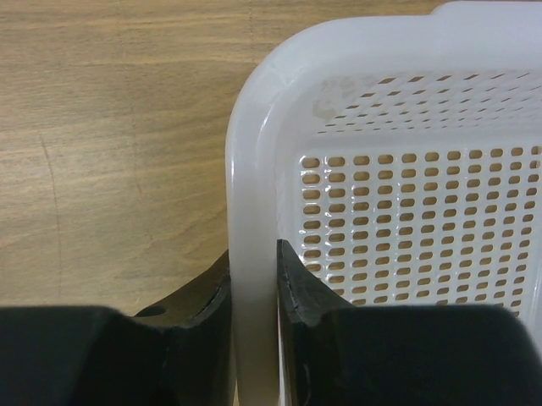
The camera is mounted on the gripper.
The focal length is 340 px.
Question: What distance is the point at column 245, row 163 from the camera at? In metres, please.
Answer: Roughly 0.097 metres from the viewpoint.

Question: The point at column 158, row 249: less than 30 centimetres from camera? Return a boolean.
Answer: true

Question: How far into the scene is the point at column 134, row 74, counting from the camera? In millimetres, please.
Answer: It's roughly 177 millimetres from the lens.

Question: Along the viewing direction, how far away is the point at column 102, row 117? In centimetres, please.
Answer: 17.9 centimetres.

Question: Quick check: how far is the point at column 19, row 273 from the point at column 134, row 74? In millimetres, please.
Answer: Roughly 131 millimetres.

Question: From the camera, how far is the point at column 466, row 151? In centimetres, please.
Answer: The depth is 21.1 centimetres.

